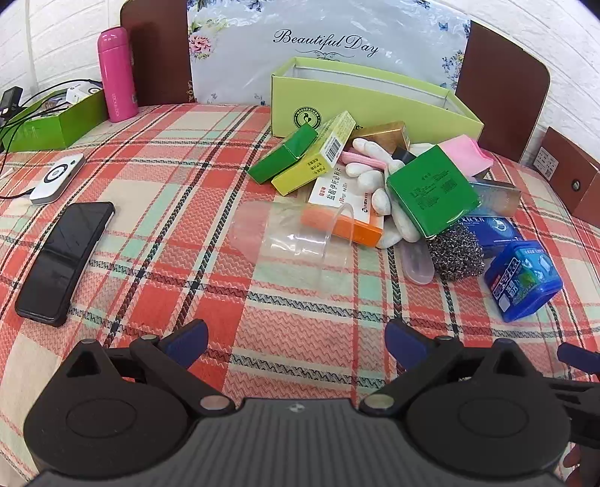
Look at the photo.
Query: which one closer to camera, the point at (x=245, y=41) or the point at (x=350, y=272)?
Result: the point at (x=350, y=272)
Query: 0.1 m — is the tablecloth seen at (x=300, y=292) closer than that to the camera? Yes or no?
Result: no
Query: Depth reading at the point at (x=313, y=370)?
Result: 0.162 m
